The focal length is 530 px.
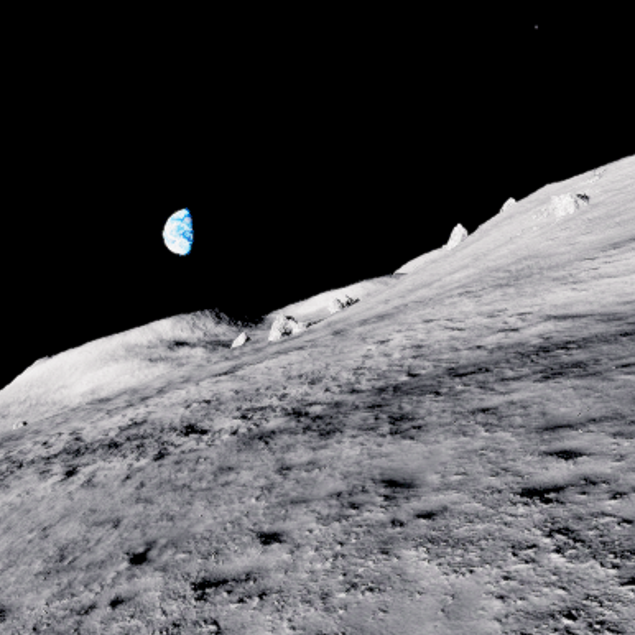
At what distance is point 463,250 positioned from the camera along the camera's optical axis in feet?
217

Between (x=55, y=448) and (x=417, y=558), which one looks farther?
(x=55, y=448)

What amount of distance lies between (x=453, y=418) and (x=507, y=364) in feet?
13.3

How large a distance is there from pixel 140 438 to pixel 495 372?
53.8 feet

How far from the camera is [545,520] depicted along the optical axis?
5.61 meters

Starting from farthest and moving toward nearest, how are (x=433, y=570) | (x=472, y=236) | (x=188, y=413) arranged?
(x=472, y=236)
(x=188, y=413)
(x=433, y=570)

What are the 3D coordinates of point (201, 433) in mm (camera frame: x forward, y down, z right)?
(19376, 3934, -3998)

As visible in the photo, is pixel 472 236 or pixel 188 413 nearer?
pixel 188 413

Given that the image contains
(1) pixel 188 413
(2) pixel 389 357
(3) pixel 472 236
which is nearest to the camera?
(2) pixel 389 357

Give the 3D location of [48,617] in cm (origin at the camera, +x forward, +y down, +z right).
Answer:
(768, 387, -350)

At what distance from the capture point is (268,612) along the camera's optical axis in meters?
5.79

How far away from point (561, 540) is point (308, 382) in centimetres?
1834

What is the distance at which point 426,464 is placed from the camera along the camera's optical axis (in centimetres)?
844

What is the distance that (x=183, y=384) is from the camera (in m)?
52.1

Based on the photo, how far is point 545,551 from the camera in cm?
508

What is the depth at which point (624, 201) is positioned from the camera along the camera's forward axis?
43.1m

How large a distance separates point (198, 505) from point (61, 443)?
27323 millimetres

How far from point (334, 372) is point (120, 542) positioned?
14.3m

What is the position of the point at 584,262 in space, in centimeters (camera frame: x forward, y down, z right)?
(2760, -303, 1449)

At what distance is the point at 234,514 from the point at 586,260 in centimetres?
2541

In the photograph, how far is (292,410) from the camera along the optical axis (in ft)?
58.6

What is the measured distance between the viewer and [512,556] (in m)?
5.19

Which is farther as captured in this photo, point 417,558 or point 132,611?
point 132,611
